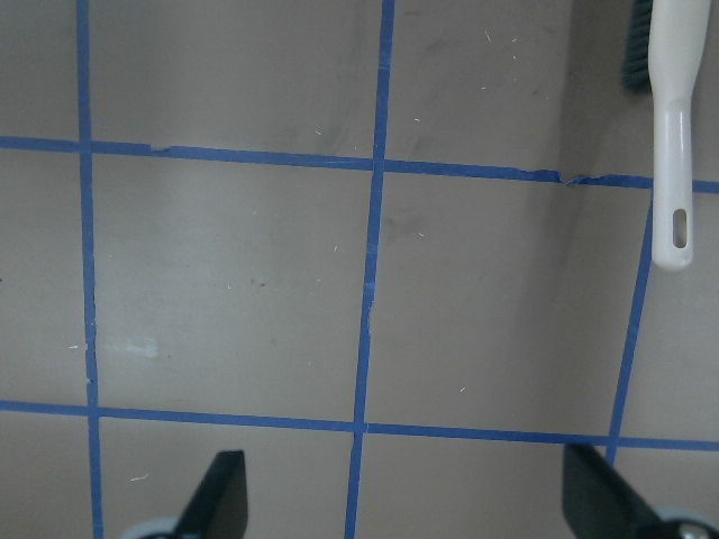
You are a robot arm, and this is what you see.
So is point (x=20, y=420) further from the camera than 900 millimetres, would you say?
nope
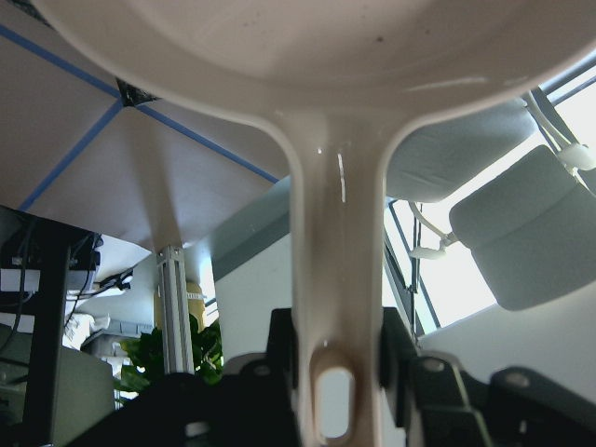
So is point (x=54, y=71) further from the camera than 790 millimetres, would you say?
nope
